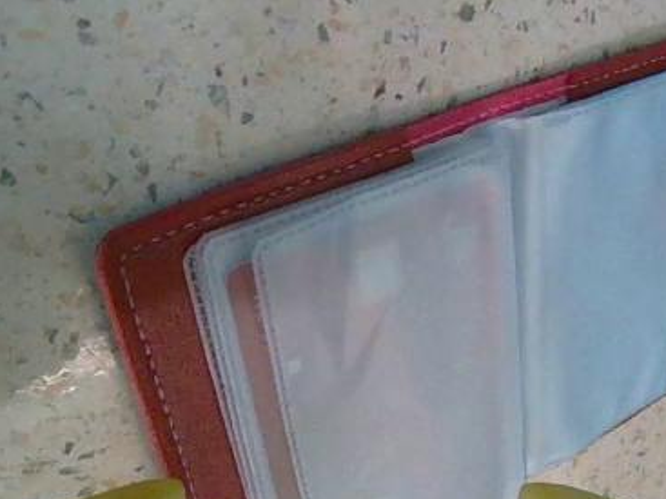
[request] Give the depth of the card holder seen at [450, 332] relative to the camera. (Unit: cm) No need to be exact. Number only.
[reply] 14
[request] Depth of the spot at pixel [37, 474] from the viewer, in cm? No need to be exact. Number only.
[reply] 11
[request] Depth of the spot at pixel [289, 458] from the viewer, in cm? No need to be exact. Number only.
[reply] 13
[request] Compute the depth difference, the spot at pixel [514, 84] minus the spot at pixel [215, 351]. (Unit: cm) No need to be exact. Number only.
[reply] 3
